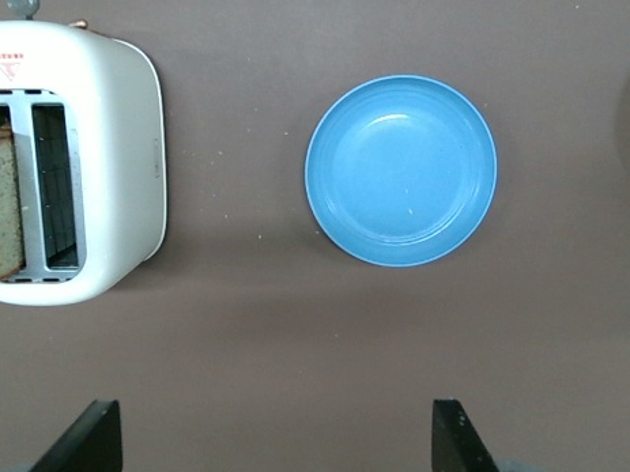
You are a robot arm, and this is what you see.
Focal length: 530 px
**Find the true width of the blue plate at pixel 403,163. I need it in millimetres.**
~197 millimetres

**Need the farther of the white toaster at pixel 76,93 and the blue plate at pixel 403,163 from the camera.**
The blue plate

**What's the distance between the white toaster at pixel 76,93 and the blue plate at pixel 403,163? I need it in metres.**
~0.320 metres

